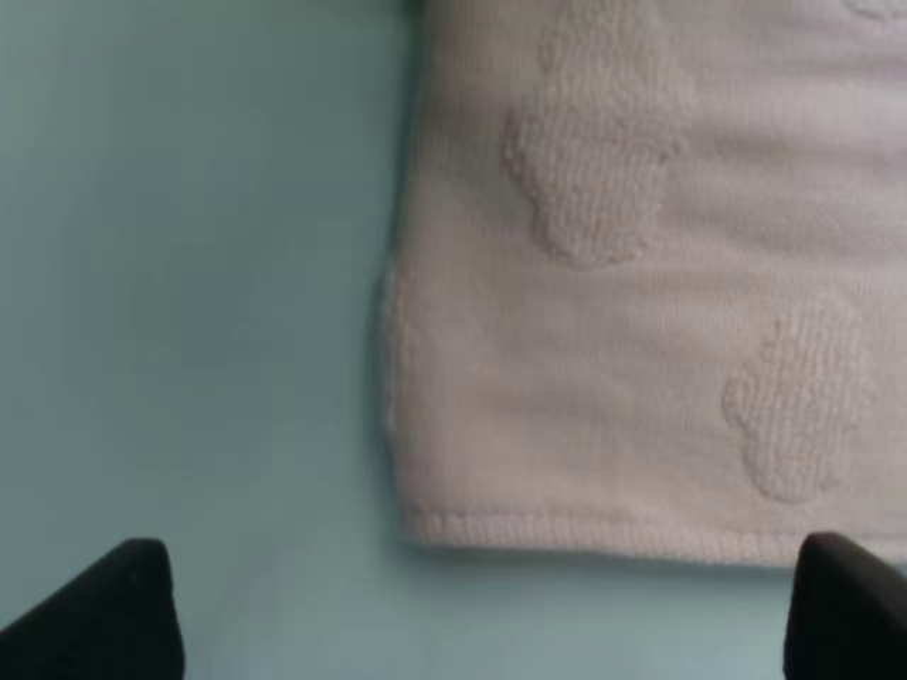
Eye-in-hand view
To reach the white towel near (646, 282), the hand has to go right.
The gripper's remaining advance to be level with the white towel is 1.7 inches.
